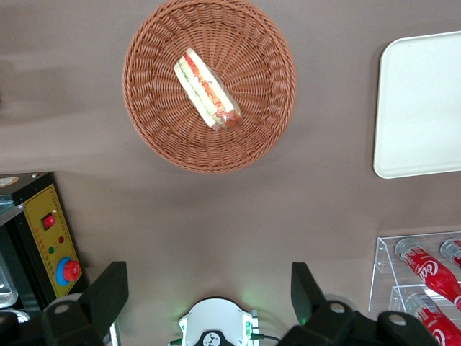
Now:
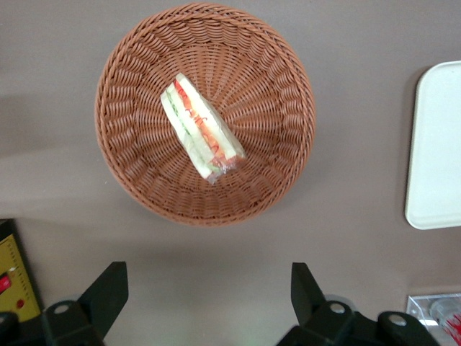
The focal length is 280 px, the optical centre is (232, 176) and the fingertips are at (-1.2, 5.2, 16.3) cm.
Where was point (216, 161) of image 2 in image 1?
[218, 113]
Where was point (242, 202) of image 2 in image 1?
[239, 153]
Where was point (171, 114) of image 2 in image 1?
[182, 80]
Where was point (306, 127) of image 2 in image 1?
[289, 90]
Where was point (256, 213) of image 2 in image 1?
[250, 162]
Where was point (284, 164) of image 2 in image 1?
[272, 122]
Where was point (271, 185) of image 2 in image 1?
[262, 139]
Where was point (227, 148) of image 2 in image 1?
[228, 104]
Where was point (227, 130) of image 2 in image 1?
[227, 93]
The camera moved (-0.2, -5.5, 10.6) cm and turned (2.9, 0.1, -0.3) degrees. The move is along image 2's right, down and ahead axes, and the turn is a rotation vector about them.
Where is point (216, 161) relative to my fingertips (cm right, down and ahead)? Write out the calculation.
Match in image 1: (218, 113)
Lens distortion: small
Corrected for the turn = (218, 113) rotated by (-2.9, -0.1, 0.3) degrees = (218, 128)
Parallax in y = 128 - 161 = -33 px
Pixels from centre = 128 - 176 = -48 px
Depth = (focal length * move down - pixels from centre * move ahead) / parallax = (280 * (-5.5) - (-48) * 10.6) / (-33) = (-1540 - (-508.8)) / (-33) = -1031.2 / (-33) = 31.2 cm
Right of the camera = (x - centre x) * depth / focal length = (216 - 232) * 31.2 / 280 = -1.8 cm
Down from the camera = (y - centre y) * depth / focal length = (161 - 176) * 31.2 / 280 = -1.7 cm
Offset = (right, down, depth) - fingertips = (-1.8, -1.7, 31.2) - (-1.2, 5.2, 16.3) = (-0.6, -6.9, 14.9) cm
Between the fingers? no
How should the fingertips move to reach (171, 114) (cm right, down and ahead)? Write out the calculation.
Match in image 1: (182, 80)
Lens distortion: small
Corrected for the turn = (182, 80) rotated by (-2.9, -0.1, 0.3) degrees = (183, 95)
Parallax in y = 95 - 114 = -19 px
Pixels from centre = 95 - 176 = -81 px
Depth = (focal length * move down - pixels from centre * move ahead) / parallax = (280 * (-5.5) - (-81) * 10.6) / (-19) = (-1540 - (-858.6)) / (-19) = -681.4 / (-19) = 35.9 cm
Right of the camera = (x - centre x) * depth / focal length = (171 - 232) * 35.9 / 280 = -7.8 cm
Down from the camera = (y - centre y) * depth / focal length = (114 - 176) * 35.9 / 280 = -7.9 cm
Offset = (right, down, depth) - fingertips = (-7.8, -7.9, 35.9) - (-1.2, 5.2, 16.3) = (-6.6, -13.1, 19.6) cm
Between the fingers? no
